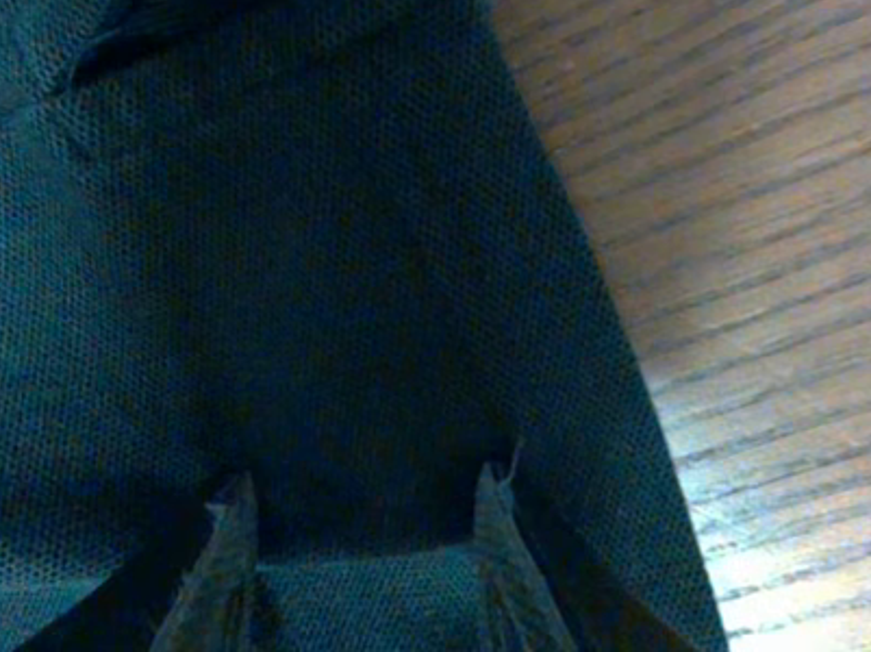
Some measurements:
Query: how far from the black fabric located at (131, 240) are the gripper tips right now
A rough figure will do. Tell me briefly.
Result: 2 inches away.
